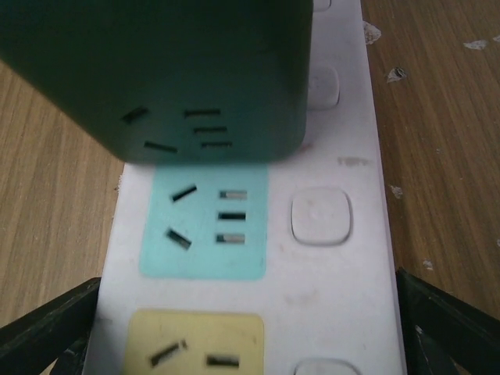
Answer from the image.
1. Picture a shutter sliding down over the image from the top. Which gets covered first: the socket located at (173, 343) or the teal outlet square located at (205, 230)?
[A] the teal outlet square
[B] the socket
A
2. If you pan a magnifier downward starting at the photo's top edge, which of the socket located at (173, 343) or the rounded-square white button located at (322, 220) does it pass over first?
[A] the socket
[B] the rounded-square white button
B
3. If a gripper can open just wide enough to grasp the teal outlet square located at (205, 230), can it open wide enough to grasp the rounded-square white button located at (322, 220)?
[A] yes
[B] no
A
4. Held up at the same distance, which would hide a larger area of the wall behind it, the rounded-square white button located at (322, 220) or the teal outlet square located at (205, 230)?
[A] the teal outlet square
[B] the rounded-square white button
A
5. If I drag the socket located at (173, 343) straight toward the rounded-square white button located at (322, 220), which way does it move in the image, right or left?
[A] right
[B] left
A
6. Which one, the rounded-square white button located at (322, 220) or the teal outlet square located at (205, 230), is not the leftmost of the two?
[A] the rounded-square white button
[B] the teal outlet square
A
